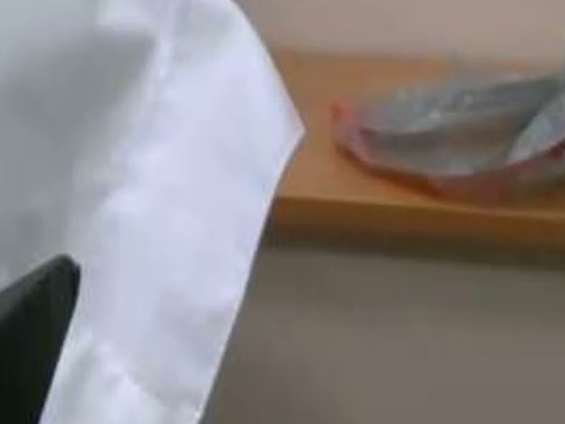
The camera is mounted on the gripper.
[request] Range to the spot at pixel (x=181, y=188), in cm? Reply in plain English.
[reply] Relative to the camera, the spot at pixel (x=181, y=188) sits at a depth of 16.3 centimetres.
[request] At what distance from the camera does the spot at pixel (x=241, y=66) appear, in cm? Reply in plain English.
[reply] In this image, the depth of the spot at pixel (x=241, y=66) is roughly 16.8 centimetres.
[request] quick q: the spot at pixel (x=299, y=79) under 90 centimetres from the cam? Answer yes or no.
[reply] yes
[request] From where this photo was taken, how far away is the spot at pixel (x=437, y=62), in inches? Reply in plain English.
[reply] The range from the camera to the spot at pixel (x=437, y=62) is 27.0 inches.
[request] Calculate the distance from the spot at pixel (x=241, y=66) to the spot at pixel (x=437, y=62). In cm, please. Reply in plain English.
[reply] The estimated distance from the spot at pixel (x=437, y=62) to the spot at pixel (x=241, y=66) is 54.9 centimetres.
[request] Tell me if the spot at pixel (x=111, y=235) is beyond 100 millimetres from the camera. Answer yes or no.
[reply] yes
